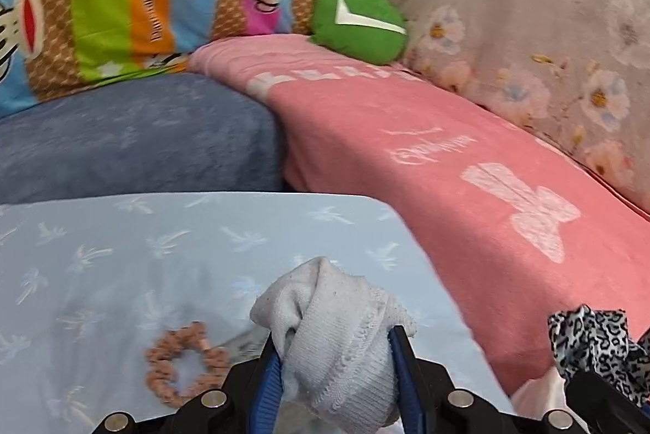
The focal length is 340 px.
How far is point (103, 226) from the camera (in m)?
0.33
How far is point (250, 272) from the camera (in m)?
0.34
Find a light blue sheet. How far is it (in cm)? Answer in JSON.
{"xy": [189, 262], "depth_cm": 32.7}
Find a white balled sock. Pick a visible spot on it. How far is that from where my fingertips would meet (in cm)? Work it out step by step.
Where the fingertips would meet: pixel (339, 336), depth ≈ 13.1 cm
White balled sock: pixel (327, 319), depth ≈ 9.9 cm
Ahead = object depth - fingertip depth = 9.9 - 13.1 = -3.2 cm
Right of the fingertips ≈ -0.3 cm
Down from the fingertips ≈ -1.4 cm
Straight-line distance = sqrt(ahead^2 + right^2 + down^2) = sqrt((-3.2)^2 + (-0.3)^2 + (-1.4)^2) = 3.5 cm
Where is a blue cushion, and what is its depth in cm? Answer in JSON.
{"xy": [162, 133], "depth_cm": 54.1}
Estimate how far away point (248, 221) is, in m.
0.40
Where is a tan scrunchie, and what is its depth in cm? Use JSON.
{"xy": [171, 344], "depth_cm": 24.5}
